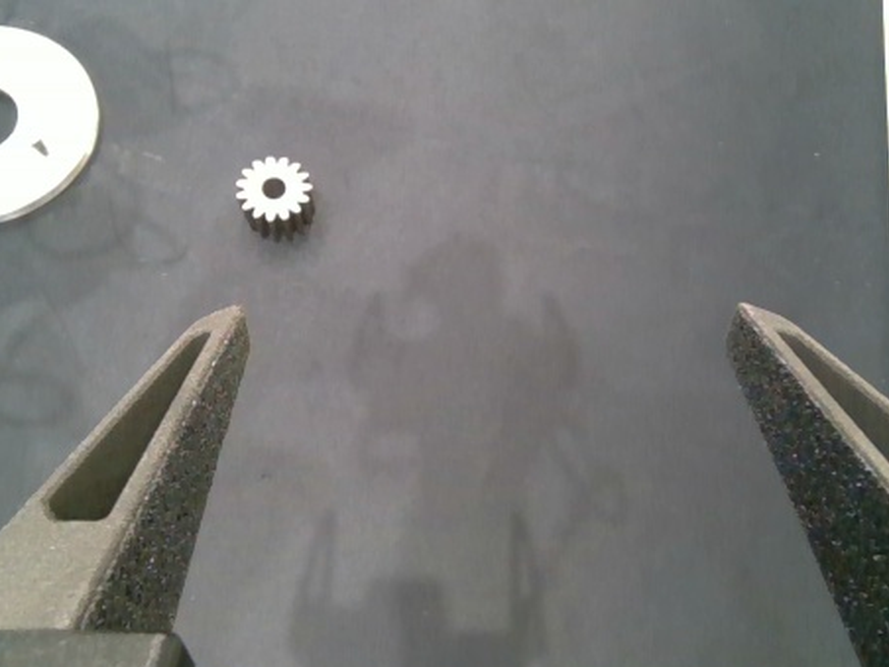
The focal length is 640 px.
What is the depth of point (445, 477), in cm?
35.4
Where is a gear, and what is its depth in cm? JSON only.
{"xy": [274, 187], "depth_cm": 37.6}
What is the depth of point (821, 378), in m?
0.10
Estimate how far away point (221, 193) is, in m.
0.39
